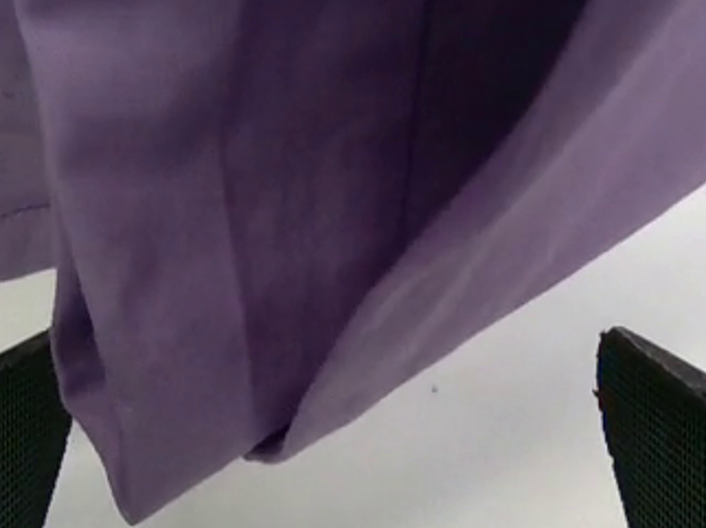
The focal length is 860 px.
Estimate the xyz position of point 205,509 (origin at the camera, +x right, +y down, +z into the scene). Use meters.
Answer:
(-0.051, 0.085, 0.299)

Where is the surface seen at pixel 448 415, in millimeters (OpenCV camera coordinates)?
(39, 62, 357)

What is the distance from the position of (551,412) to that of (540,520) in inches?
1.93

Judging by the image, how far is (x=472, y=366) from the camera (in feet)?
1.228

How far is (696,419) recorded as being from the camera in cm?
11.0

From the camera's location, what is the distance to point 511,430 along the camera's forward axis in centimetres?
36.5

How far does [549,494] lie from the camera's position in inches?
14.06

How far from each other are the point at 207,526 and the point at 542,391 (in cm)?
16.2

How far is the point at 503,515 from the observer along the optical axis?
1.127 feet

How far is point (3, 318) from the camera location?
0.995 feet

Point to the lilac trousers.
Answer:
(310, 29)

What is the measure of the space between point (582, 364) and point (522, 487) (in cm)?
7.3

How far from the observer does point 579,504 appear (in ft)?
1.183

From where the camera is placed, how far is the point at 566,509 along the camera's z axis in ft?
1.171
